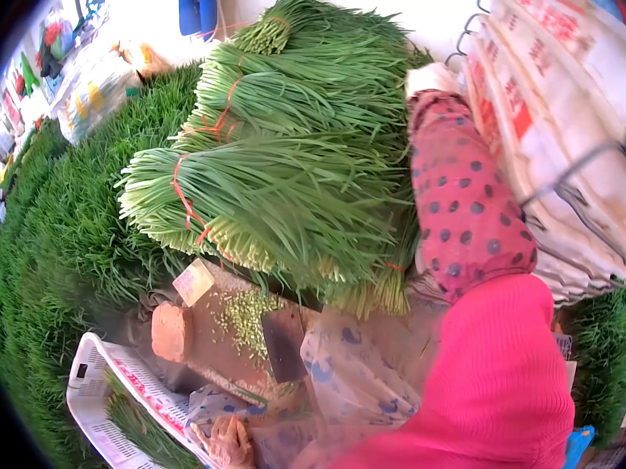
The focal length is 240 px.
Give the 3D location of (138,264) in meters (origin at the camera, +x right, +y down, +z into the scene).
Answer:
(-0.583, 0.103, 0.638)

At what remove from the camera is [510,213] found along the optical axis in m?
0.146

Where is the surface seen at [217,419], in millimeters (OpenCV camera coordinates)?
(-217, 396, 371)

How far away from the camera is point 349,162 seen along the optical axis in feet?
1.212

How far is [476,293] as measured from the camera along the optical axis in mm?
146

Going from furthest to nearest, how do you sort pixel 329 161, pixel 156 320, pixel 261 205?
pixel 156 320
pixel 329 161
pixel 261 205

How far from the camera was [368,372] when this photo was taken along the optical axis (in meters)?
0.380

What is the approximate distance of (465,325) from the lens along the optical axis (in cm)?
14.3

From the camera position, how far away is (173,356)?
1.611ft

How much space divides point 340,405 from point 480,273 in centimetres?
37.0

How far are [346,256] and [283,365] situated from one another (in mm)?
374

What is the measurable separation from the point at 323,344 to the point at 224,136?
0.499m

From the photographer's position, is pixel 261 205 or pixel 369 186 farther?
pixel 369 186

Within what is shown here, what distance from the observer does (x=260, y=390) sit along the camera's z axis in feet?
1.704

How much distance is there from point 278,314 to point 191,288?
27.7 cm

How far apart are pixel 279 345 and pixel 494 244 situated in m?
0.548

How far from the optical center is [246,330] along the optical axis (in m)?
0.584

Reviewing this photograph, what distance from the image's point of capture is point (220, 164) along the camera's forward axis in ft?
1.101

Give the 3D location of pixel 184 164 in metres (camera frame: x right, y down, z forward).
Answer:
(-0.209, -0.110, 0.337)

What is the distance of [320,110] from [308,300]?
458 millimetres

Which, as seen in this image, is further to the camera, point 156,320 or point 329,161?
point 156,320

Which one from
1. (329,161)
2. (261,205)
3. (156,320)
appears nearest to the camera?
(261,205)

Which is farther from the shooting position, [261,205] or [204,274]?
[204,274]
